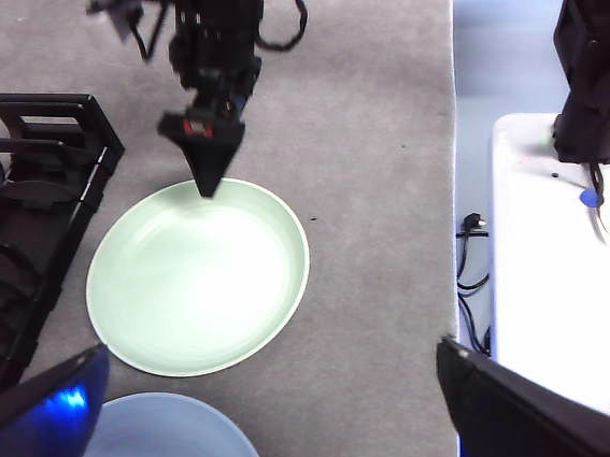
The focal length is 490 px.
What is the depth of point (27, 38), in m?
0.712
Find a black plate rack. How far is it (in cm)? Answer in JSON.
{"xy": [40, 171], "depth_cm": 53.2}
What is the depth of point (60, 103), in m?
0.495
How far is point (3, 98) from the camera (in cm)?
51.4
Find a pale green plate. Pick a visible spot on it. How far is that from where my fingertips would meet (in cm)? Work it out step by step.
Where the fingertips would meet: at (277, 376), depth ≈ 12.3 cm
Pale green plate: at (197, 280), depth ≈ 45.1 cm
Ahead = object depth − fingertip depth = 45.1 − 12.3 = 32.8 cm
Right of the fingertips ≈ -7.2 cm
Down from the fingertips ≈ -1.0 cm
Total distance = √(ahead² + right² + down²) = √(32.8² + (-7.2)² + (-1.0)²) = 33.6 cm
